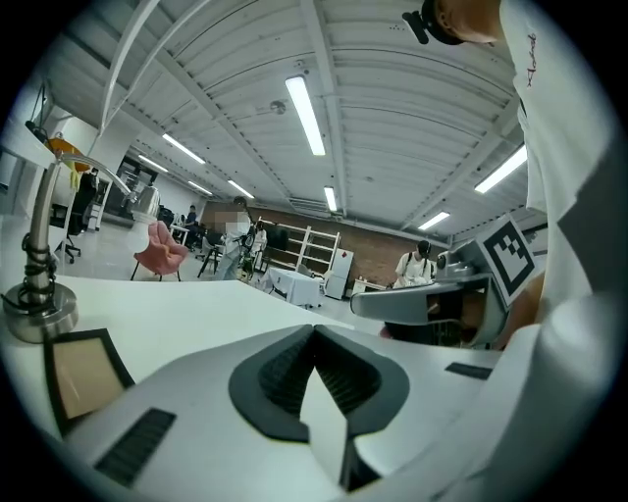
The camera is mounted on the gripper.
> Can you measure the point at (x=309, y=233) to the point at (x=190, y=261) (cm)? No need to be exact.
338
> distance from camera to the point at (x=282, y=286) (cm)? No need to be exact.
202
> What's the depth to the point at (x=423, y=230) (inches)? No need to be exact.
159
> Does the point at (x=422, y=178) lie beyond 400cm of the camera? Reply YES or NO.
NO.
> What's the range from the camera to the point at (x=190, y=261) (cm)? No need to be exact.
308
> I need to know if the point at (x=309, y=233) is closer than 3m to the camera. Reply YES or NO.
NO.
